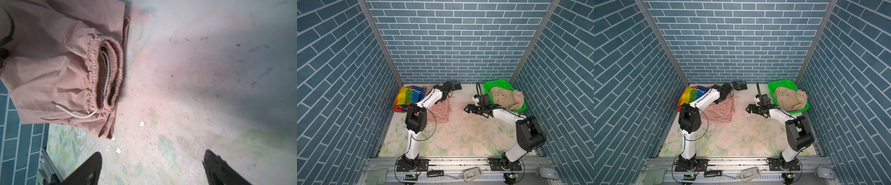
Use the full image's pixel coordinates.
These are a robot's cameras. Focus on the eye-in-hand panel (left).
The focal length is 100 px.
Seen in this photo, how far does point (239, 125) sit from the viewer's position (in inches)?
5.17

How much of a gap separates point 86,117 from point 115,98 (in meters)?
0.072

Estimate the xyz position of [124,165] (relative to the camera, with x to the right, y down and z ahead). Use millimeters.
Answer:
(-58, 145, 230)

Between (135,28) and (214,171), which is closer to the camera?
(214,171)

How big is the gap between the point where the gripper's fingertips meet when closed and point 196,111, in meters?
0.100

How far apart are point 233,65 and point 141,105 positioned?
16.2 centimetres

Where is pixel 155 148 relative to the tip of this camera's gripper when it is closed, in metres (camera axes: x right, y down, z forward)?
(0.010, 0.041, 0.098)

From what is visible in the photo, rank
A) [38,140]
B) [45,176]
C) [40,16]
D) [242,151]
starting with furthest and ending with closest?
[38,140] > [45,176] > [40,16] > [242,151]

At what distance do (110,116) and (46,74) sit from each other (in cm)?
14.4

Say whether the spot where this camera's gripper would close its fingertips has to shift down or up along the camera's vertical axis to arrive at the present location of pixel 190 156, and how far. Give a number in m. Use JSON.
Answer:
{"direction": "down", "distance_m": 0.036}

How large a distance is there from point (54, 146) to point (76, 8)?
1.728ft

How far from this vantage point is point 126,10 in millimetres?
256

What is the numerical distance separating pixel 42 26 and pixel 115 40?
12.9 centimetres

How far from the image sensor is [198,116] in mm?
157

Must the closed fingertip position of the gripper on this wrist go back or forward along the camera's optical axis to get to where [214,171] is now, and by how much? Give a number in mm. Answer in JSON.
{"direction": "back", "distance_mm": 19}

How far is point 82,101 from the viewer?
0.220 metres

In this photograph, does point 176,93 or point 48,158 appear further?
point 48,158

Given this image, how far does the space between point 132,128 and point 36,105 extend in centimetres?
19.6

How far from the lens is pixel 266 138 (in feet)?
0.387

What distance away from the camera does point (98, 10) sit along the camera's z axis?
0.232m

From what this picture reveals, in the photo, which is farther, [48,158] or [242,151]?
[48,158]

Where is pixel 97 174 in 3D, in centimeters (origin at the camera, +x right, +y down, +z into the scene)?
(-4.5, 6.1, 8.7)

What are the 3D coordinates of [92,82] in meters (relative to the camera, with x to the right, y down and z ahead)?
(-0.114, -0.025, 0.202)

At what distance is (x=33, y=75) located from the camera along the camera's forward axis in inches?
7.39

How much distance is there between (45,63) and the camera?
0.189 meters

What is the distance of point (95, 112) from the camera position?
22.8cm

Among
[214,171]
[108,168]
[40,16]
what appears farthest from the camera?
[108,168]
